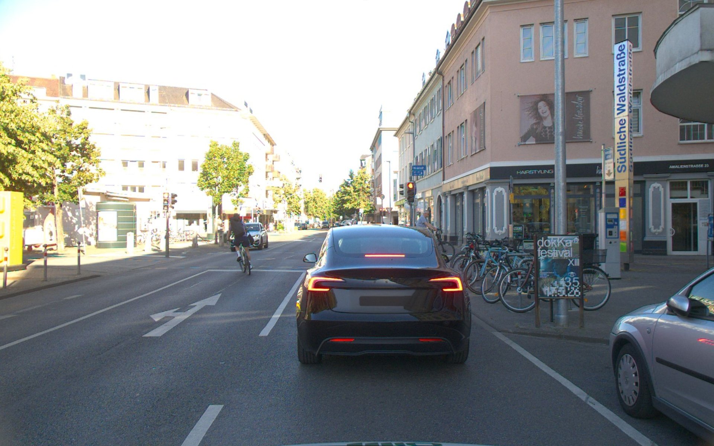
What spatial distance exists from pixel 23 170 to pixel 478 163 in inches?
780

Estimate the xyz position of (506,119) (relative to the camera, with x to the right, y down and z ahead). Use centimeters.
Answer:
(652, -431, 2722)

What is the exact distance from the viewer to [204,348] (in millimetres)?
7297

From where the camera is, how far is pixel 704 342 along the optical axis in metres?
3.87

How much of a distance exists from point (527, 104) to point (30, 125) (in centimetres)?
1984

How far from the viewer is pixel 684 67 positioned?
9.20 meters

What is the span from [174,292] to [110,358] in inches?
271

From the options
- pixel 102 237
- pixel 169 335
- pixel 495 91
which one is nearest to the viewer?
pixel 169 335

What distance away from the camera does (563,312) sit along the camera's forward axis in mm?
8536

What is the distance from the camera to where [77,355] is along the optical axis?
6.96m

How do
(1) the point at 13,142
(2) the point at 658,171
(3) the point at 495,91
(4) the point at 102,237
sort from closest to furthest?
(1) the point at 13,142 → (2) the point at 658,171 → (3) the point at 495,91 → (4) the point at 102,237

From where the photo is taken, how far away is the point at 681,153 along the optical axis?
982 inches

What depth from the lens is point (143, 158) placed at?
7934cm

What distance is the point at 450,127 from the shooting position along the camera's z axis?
3726cm

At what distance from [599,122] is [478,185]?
6.57 meters

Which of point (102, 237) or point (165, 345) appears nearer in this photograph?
point (165, 345)

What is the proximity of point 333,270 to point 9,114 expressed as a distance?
18087 mm

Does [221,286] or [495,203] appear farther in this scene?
[495,203]

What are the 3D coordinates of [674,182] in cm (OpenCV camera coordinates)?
(1374, -154, 2644)

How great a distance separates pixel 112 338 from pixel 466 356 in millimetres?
4721

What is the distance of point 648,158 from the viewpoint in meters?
25.3

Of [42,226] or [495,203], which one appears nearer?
[495,203]

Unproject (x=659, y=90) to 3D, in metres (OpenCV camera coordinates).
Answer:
(5.39, -2.23, 10.91)
